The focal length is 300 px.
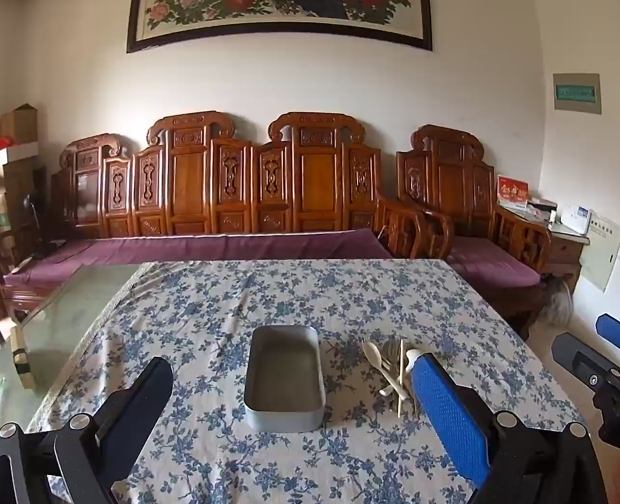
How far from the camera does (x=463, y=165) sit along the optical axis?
1.602 meters

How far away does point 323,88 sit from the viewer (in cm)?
147.7

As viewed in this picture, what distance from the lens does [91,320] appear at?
0.594m

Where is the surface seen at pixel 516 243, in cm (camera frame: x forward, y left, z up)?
(140.6, -118.7, 7.5)

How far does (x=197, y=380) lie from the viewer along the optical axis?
47.4 centimetres

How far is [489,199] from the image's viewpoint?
1.645 m

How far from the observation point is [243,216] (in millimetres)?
1559

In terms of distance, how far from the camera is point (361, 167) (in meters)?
1.571

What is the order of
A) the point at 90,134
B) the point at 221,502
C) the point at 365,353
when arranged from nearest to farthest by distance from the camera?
the point at 221,502, the point at 365,353, the point at 90,134

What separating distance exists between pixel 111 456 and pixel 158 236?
5.403ft

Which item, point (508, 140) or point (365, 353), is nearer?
point (365, 353)

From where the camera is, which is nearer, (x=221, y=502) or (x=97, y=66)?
(x=221, y=502)

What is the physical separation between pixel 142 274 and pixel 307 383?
654 mm

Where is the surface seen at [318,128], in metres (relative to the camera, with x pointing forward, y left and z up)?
(1.511, -0.053, 0.668)

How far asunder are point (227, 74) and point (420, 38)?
3.779 ft

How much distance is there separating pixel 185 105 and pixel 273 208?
2.630ft

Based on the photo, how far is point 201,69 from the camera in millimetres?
1370

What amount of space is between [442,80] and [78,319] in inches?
81.92

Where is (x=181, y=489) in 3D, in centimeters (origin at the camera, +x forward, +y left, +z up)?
(27.2, 16.8, -31.4)

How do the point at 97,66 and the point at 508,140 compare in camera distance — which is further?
the point at 508,140

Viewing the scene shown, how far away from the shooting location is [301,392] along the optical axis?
46.7 centimetres

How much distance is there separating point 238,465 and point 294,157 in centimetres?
145.2

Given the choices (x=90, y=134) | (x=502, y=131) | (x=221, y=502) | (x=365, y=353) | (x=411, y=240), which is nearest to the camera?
(x=221, y=502)
